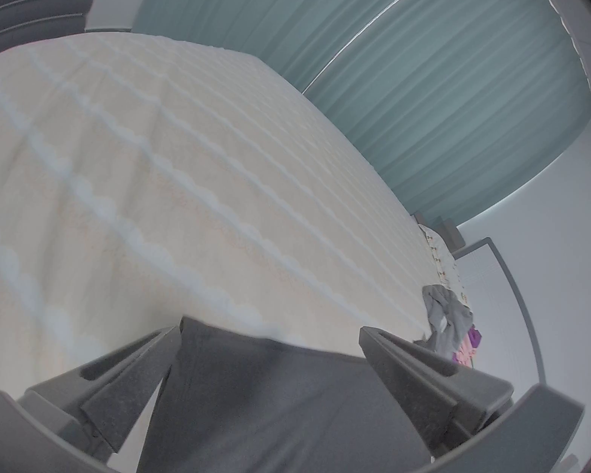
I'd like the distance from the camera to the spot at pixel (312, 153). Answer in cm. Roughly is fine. I'd estimate 45 cm.
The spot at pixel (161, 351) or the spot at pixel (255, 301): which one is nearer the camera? The spot at pixel (161, 351) sits closer.
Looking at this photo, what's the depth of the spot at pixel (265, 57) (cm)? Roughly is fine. The camera is 105 cm from the spot at pixel (265, 57).
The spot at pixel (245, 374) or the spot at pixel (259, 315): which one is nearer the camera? The spot at pixel (245, 374), I think.
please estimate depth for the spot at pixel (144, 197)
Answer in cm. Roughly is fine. The spot at pixel (144, 197) sits about 13 cm away.
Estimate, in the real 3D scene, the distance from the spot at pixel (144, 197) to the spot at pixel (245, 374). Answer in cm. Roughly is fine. I get 16 cm.
